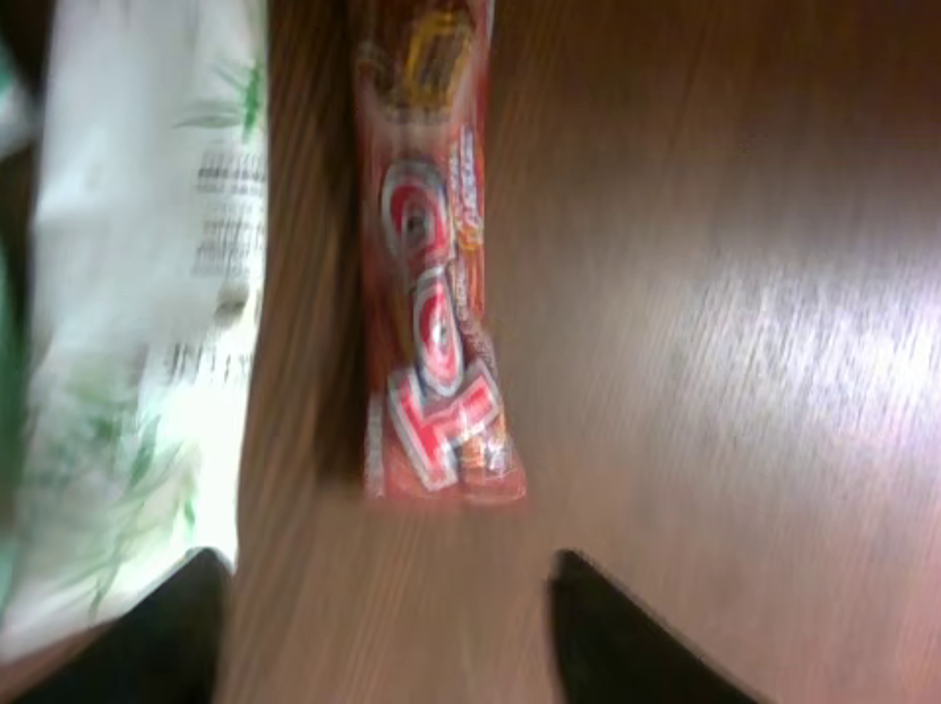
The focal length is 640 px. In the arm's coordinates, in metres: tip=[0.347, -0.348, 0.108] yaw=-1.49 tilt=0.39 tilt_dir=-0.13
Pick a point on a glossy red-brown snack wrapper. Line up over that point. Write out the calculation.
Glossy red-brown snack wrapper: at (439, 459)
Spot straight below the gripper: (355, 438)
Offset right in the image ≈ 0.023 m
Offset up in the image ≈ 0.000 m
Image right, in the arm's axes = (cos(yaw), sin(yaw)) = (cos(-1.49), sin(-1.49)) = (0.081, -0.997)
Image up, in the arm's axes = (-sin(yaw), cos(yaw)) = (0.997, 0.081)
Move = offset right × image right + offset up × image up = 0.023 × (0.081, -0.997) + 0.000 × (0.997, 0.081) = (0.002, -0.023) m
Target = tip + move = (0.347, -0.348) + (0.002, -0.023) = (0.349, -0.371) m
Length of the move = √(0.002² + (-0.023)²) = 0.023 m
Lined up before moving (within 0.02 m)? 0.023 ≥ 0.02, so no
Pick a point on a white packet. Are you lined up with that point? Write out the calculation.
White packet: at (150, 205)
Spot straight below the gripper: (355, 438)
Offset right in the image ≈ -0.054 m
Offset up in the image ≈ 0.068 m
Image right, in the arm's axes = (cos(yaw), sin(yaw)) = (cos(-1.49), sin(-1.49)) = (0.081, -0.997)
Image up, in the arm's axes = (-sin(yaw), cos(yaw)) = (0.997, 0.081)
Move = offset right × image right + offset up × image up = -0.054 × (0.081, -0.997) + 0.068 × (0.997, 0.081) = (0.063, 0.059) m
Target = tip + move = (0.347, -0.348) + (0.063, 0.059) = (0.410, -0.289) m
Length of the move = √(0.063² + 0.059²) = 0.086 m
Lined up (within 0.02 m)? 0.086 ≥ 0.02, so no
